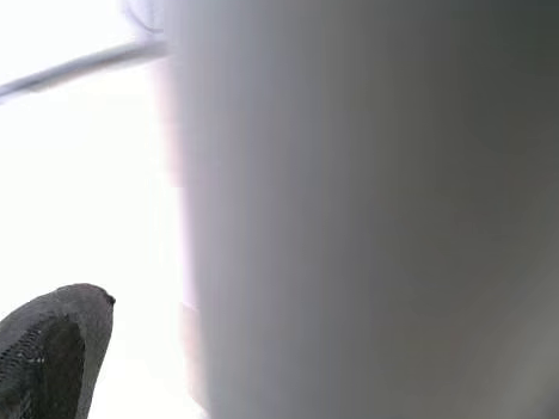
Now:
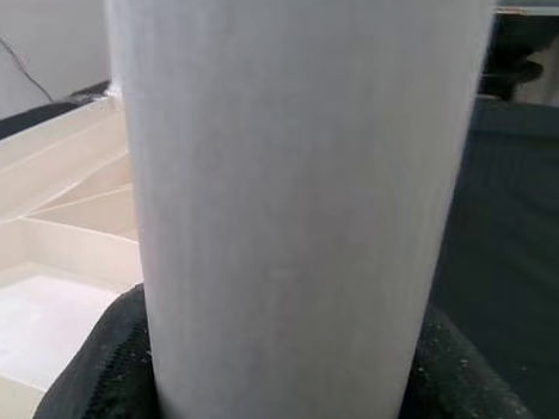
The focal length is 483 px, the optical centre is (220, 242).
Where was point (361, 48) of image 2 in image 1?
out of view
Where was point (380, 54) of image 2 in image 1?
out of view
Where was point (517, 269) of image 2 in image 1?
out of view
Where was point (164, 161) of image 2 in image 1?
moved
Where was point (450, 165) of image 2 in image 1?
out of view
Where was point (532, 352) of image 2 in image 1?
out of view
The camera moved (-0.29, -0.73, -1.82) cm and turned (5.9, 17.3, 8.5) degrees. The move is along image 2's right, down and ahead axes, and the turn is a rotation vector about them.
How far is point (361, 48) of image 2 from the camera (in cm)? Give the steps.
Match in image 1: out of view, so can't triangulate
Estimated depth ≈ 4.8 cm
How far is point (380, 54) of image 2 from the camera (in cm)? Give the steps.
Match in image 1: out of view, so can't triangulate
Estimated depth ≈ 4.8 cm
